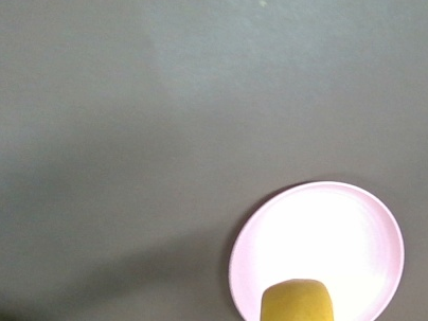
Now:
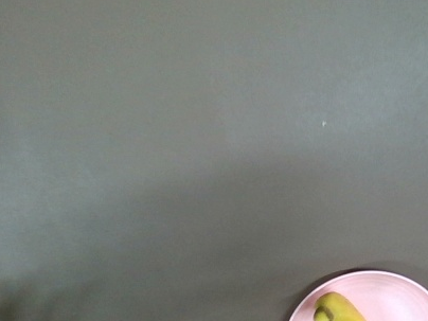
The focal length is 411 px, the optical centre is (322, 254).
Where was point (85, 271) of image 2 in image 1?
out of view
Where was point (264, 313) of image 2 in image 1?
[202, 241]
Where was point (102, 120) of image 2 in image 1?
out of view
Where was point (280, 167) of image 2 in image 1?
[210, 64]
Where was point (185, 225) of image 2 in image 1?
[96, 138]
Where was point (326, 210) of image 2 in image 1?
[267, 116]
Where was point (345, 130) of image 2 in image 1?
[285, 20]
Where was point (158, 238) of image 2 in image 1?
[60, 157]
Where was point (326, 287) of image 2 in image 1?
[273, 205]
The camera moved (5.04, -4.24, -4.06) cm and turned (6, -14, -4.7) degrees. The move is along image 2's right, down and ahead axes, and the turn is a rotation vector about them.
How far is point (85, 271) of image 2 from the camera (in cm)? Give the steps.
In image 1: out of view, so can't triangulate
Depth ≈ 45.9 cm
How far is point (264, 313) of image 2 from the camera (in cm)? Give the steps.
In image 1: (202, 241)
Lens distortion: small
Corrected for the turn = (202, 241) rotated by (-6, 14, 4.7) degrees = (305, 279)
Shift in x = 305 − 264 = 41 px
Pixels from centre = 305 − 322 = -17 px
Depth = (focal length × move right − pixels from centre × move ahead) ÷ shift = (411 × 5.04 − (-17) × (-4.06)) ÷ 41 = (2071.44 − 69.02) ÷ 41 = 2002.42 ÷ 41 = 48.8 cm
